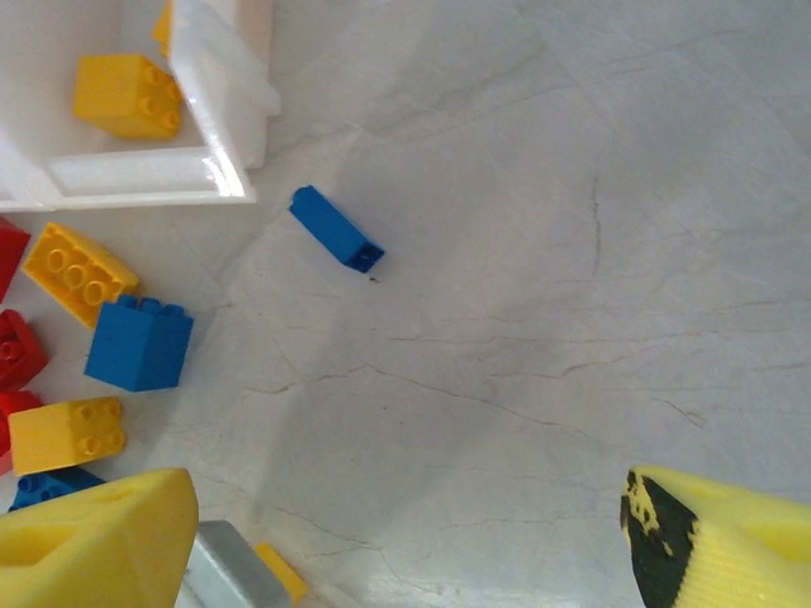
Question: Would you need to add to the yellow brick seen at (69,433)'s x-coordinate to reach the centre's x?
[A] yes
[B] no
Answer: [A] yes

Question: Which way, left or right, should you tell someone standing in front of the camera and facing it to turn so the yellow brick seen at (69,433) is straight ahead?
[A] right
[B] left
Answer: [A] right

